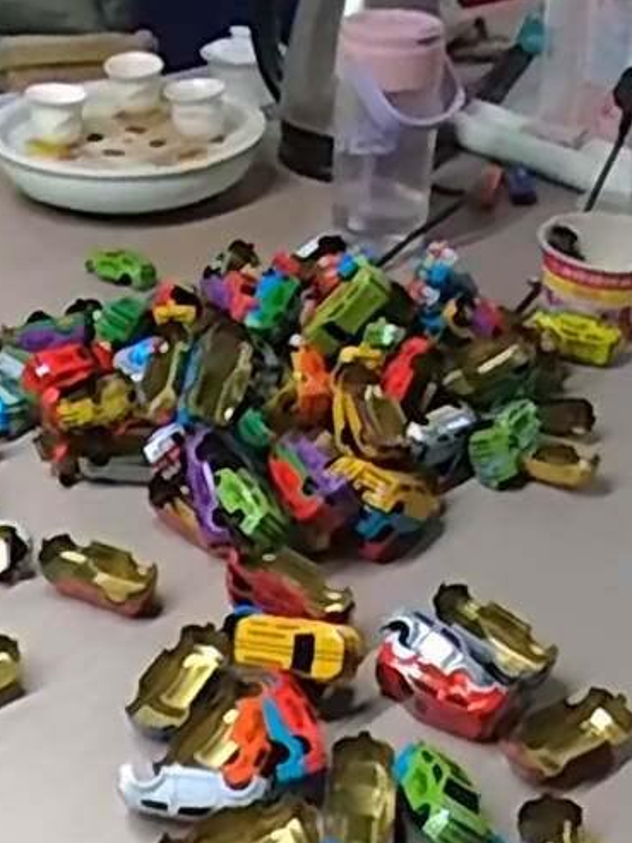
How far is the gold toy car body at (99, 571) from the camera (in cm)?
60.1
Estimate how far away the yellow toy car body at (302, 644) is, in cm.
53.4
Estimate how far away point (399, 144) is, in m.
0.861
